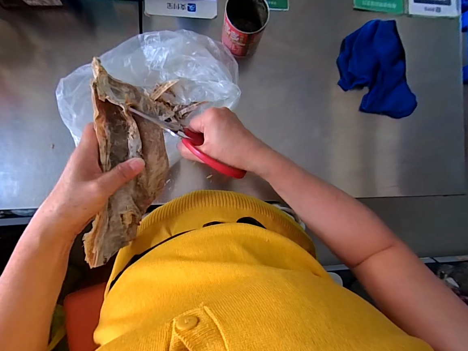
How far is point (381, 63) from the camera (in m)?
0.416
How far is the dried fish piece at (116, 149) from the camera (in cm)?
29.0
